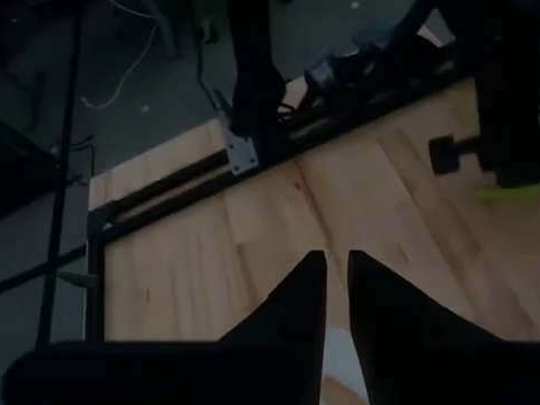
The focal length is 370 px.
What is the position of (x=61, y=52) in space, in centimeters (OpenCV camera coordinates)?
(-181.7, -131.7, 337.6)

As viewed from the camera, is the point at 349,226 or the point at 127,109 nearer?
the point at 349,226

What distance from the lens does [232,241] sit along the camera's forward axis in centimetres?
59.7

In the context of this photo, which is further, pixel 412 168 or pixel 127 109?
pixel 127 109

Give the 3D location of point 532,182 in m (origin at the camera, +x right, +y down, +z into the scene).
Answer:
(0.277, -0.021, 0.356)

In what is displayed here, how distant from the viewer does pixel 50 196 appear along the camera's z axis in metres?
2.394

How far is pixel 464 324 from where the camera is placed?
60mm

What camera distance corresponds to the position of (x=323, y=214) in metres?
0.558

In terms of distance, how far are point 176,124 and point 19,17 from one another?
2.429 meters

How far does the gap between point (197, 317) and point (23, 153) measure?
7.152 ft

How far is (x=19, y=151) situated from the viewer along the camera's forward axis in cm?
222.0

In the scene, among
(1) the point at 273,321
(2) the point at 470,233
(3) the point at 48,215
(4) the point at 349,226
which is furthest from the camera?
(3) the point at 48,215

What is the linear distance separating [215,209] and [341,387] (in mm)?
351

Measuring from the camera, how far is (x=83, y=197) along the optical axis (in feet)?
7.418

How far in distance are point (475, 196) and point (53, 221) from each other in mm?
2360

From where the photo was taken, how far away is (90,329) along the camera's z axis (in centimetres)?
60.0

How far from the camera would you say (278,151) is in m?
0.626

